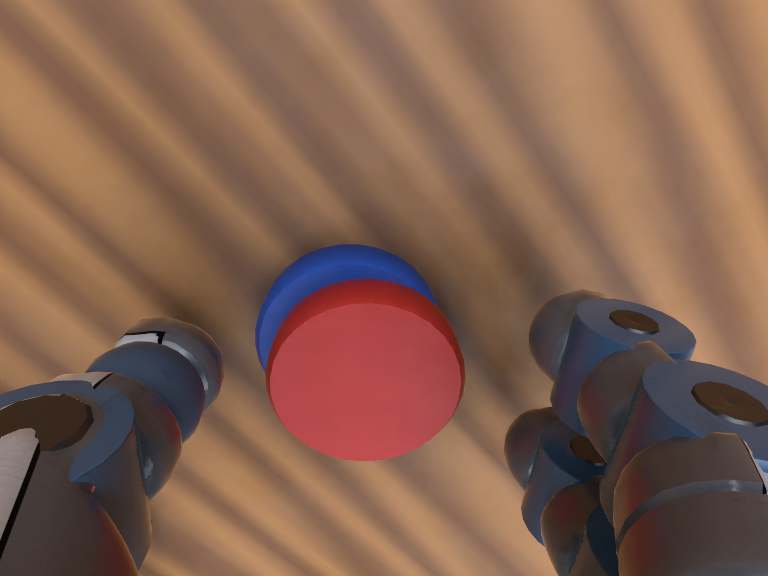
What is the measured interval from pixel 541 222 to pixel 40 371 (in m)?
0.14

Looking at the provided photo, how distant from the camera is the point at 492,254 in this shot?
125 millimetres

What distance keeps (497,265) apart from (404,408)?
0.04m

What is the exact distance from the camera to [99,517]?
63mm

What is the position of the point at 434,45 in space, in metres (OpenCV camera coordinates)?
(0.011, -0.052, 0.105)

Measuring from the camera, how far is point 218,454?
149 mm

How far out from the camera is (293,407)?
0.387ft

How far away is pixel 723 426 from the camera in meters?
0.07

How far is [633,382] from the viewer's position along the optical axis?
79 mm

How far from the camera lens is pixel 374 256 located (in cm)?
11.7

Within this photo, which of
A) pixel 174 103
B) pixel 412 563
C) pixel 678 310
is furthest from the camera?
pixel 412 563

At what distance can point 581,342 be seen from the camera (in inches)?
3.60

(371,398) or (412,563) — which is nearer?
(371,398)

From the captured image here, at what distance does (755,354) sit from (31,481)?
17.1 centimetres

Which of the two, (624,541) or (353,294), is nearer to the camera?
(624,541)

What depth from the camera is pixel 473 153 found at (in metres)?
0.12

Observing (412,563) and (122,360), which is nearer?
(122,360)

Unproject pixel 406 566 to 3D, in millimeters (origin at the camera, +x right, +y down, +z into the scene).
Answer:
(8, 98, 173)

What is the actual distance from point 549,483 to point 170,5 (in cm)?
12.6

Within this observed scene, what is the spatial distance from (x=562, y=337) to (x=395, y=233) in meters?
0.05

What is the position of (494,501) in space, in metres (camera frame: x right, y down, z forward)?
(0.036, 0.070, 0.161)

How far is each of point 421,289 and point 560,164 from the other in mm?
44

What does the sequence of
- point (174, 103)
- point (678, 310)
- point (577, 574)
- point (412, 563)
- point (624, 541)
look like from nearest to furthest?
1. point (624, 541)
2. point (577, 574)
3. point (174, 103)
4. point (678, 310)
5. point (412, 563)
